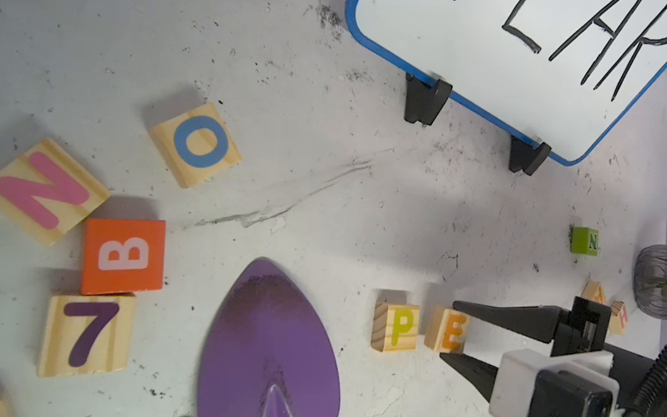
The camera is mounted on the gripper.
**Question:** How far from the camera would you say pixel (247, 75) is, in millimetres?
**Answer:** 244

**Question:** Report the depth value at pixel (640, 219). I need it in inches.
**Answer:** 21.9

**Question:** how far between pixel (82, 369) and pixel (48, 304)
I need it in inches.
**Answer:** 1.2

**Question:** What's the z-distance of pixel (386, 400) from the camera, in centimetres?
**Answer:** 29.3

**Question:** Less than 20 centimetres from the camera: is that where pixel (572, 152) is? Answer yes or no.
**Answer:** no

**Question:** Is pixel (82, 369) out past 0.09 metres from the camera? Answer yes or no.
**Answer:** yes

